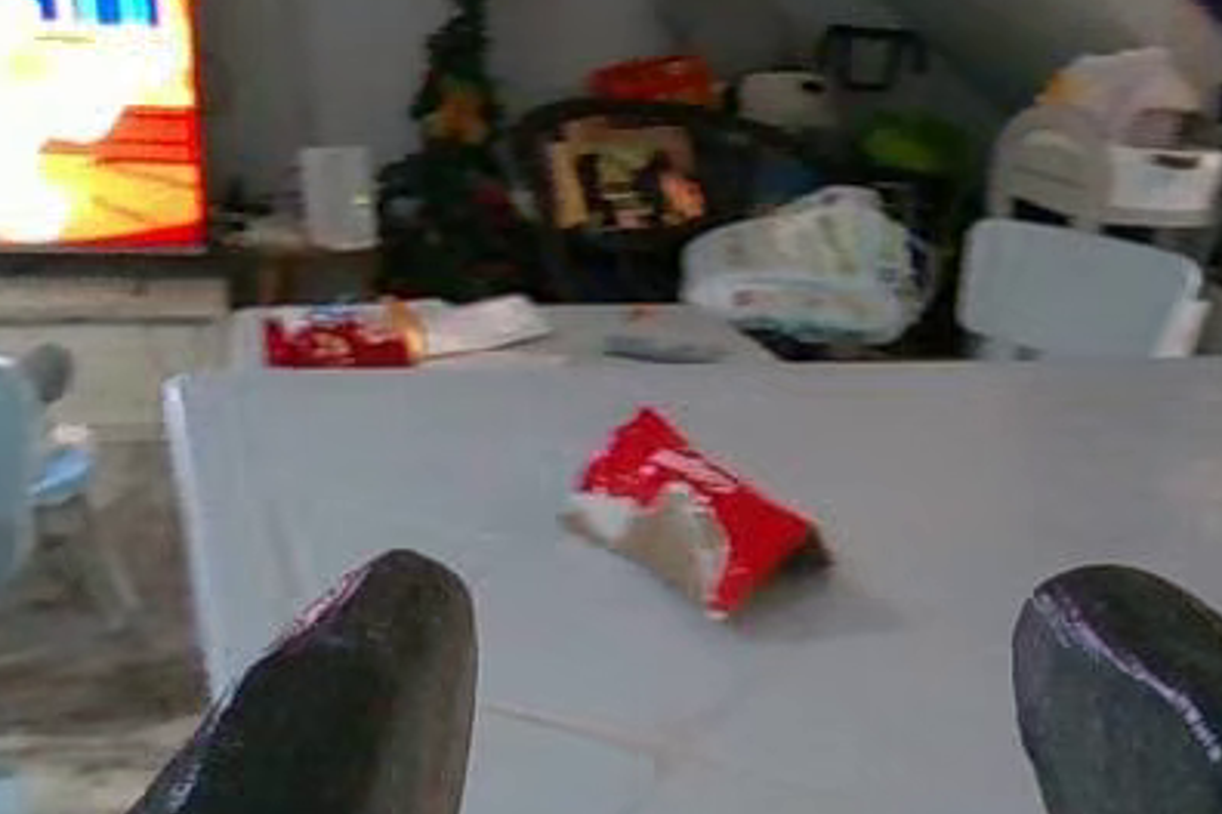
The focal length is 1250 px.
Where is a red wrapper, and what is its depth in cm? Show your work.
Location: (661, 504)
Endpoints: (662, 576), (734, 475)
Size in pixels = sqrt((734 - 662)^2 + (576 - 475)^2) = 124 px
True size ≈ 4.6 cm
Depth = focal length * true size / size in pixels = 1250 * 4.6 / 124 = 46.4 cm
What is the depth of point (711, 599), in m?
0.445
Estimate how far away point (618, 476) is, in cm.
49.9
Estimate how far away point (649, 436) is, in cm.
50.1
